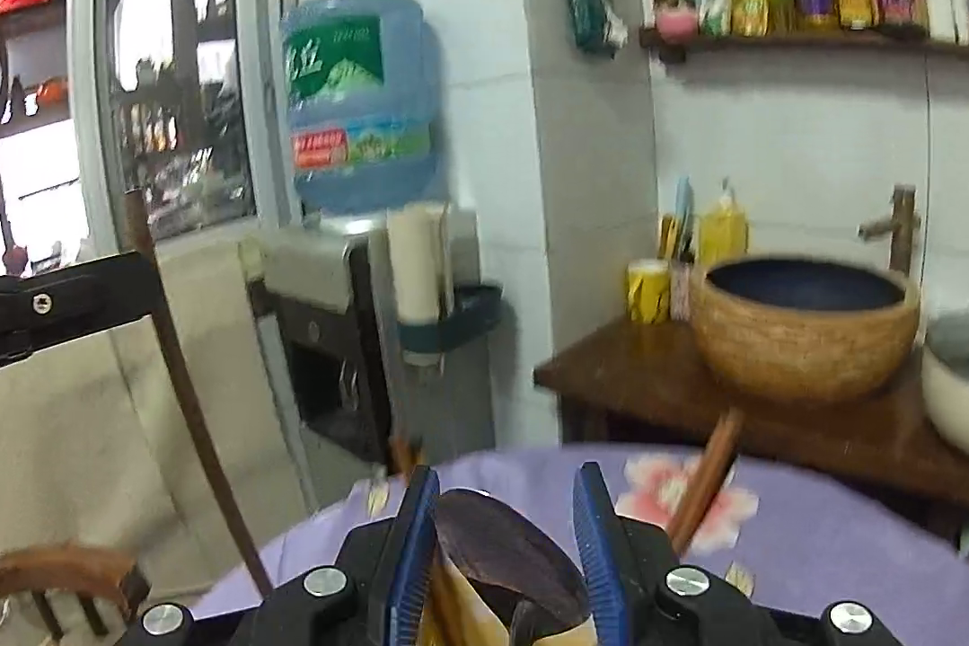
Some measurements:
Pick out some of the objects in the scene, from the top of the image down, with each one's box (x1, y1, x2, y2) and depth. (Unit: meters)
yellow soap bottle: [697, 178, 750, 268]; 1.027 m
brown faucet: [859, 184, 921, 276]; 0.761 m
woven basin: [691, 255, 920, 403]; 0.660 m
yellow cup: [626, 259, 671, 324]; 1.062 m

